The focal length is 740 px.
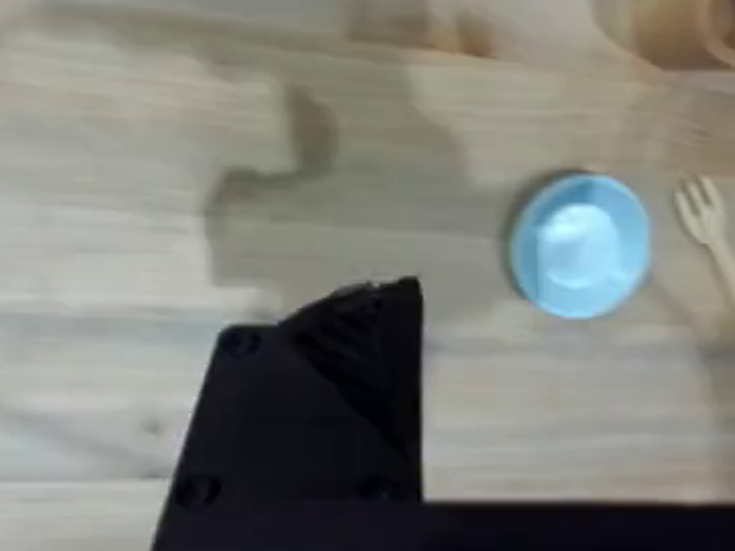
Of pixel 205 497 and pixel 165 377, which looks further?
pixel 165 377

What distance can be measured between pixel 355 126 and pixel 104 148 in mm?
114

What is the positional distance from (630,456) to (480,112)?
9.04 inches

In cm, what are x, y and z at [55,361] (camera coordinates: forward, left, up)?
(36.0, 14.5, -4.0)

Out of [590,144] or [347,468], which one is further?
[590,144]

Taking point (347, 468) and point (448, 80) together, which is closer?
point (347, 468)

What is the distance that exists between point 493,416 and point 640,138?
0.569ft

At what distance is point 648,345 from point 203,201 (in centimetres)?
26.2

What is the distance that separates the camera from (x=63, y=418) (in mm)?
368

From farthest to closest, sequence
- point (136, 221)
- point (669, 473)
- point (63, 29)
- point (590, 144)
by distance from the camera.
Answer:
1. point (669, 473)
2. point (590, 144)
3. point (136, 221)
4. point (63, 29)

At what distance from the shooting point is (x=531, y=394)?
415mm

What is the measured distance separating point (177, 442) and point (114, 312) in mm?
74

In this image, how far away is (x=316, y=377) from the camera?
5.16 inches

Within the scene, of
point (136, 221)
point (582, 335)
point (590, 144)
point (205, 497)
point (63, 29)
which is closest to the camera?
point (205, 497)

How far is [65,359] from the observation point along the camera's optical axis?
1.183ft

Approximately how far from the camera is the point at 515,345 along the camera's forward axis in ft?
1.328

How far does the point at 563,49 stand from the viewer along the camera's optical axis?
0.367m

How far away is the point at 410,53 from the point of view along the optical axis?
0.353 meters

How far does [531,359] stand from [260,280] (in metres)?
0.157

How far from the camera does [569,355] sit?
16.27 inches

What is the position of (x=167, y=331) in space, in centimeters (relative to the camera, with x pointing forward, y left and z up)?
(36.6, 9.6, -2.7)

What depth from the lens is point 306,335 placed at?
0.471 feet

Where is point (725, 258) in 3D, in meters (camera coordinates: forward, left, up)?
(0.417, -0.210, 0.010)
